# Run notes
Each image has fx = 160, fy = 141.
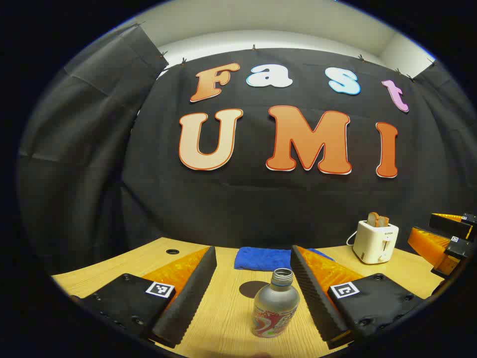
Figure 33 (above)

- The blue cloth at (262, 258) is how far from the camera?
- roughly 0.425 m
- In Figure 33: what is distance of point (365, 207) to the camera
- roughly 0.517 m
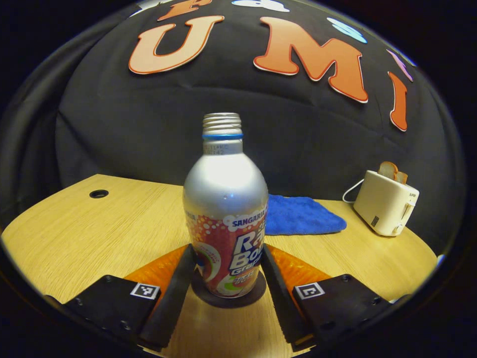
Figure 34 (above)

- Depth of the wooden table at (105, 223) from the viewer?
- roughly 0.202 m
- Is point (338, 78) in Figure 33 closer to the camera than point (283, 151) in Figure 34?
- no
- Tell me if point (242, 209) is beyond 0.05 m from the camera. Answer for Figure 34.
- yes
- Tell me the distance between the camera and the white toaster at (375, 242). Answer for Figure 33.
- roughly 0.331 m
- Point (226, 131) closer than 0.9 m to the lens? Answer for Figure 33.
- yes
